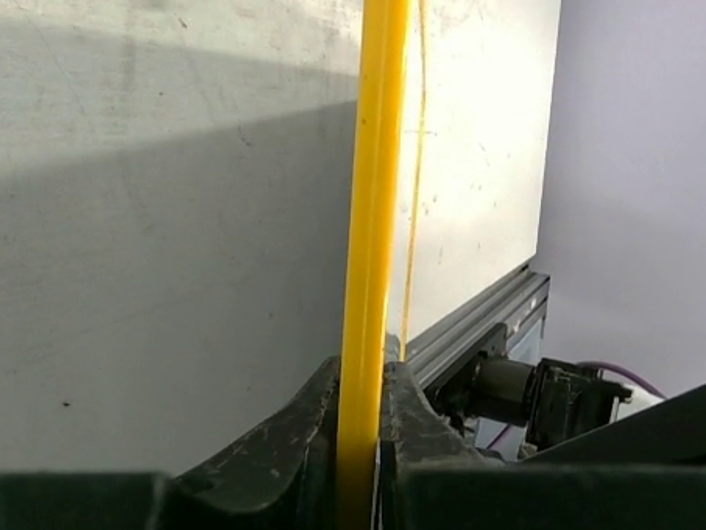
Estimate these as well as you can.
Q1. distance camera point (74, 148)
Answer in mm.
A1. 209 mm

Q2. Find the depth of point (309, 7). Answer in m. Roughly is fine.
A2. 0.31 m

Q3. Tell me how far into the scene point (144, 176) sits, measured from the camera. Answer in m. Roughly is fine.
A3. 0.24 m

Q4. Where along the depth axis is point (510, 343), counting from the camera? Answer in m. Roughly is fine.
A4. 0.71 m

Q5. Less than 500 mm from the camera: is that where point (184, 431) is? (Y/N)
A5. Y

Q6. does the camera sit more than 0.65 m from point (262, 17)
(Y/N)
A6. N

